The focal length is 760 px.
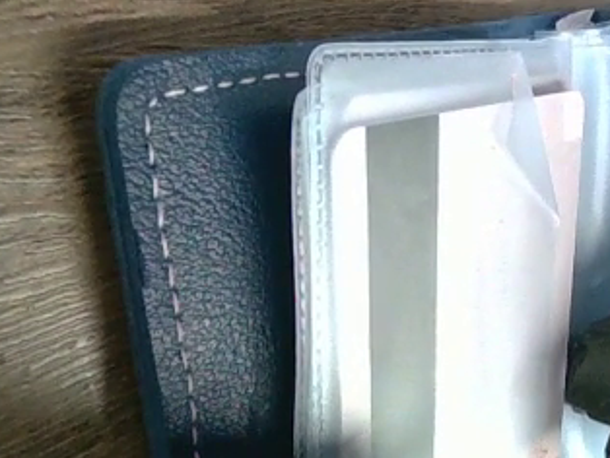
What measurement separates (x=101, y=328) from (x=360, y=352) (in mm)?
30

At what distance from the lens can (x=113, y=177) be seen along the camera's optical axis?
0.074m

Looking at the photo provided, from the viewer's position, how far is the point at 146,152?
74mm

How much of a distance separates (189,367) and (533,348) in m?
0.064

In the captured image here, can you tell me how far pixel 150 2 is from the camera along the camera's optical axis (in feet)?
0.253

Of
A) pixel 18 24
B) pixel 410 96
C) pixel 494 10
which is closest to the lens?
pixel 18 24

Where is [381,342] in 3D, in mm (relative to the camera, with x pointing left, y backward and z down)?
(-9, -92, 14)

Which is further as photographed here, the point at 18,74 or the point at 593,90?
the point at 593,90

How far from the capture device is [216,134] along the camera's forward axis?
3.09 inches

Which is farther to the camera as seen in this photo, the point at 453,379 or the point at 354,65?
the point at 453,379

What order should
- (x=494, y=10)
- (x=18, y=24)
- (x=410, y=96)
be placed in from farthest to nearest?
(x=494, y=10), (x=410, y=96), (x=18, y=24)

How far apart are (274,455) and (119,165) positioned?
0.039 meters

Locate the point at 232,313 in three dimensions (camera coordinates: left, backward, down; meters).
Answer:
(0.008, -0.082, 0.009)

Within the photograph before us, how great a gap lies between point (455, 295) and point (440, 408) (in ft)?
0.052

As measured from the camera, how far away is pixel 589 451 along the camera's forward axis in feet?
0.472

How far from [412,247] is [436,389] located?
22 mm

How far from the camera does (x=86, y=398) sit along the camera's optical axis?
7.6cm

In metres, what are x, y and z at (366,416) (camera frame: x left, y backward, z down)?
(-0.008, -0.092, 0.023)

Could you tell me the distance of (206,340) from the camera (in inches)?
3.18

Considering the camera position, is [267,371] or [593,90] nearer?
[267,371]

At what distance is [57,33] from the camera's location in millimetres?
71

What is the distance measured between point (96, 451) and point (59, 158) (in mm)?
29

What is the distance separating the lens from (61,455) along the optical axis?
0.075 meters
